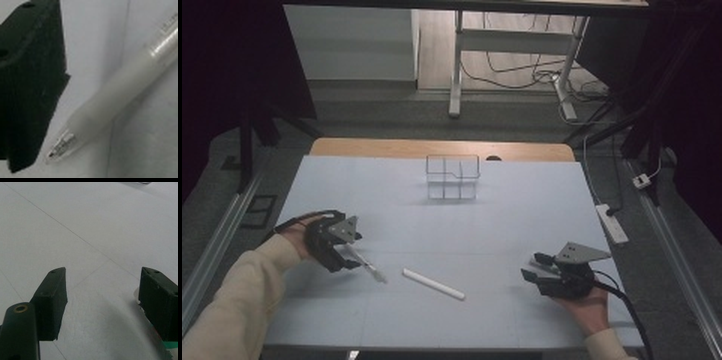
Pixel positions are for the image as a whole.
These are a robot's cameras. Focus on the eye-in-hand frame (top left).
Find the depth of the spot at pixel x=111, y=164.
13.4 cm

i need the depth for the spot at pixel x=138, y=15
12.9 cm

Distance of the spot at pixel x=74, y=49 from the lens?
13.6 cm

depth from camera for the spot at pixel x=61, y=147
13.8 cm

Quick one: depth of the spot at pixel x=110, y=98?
13.2 cm

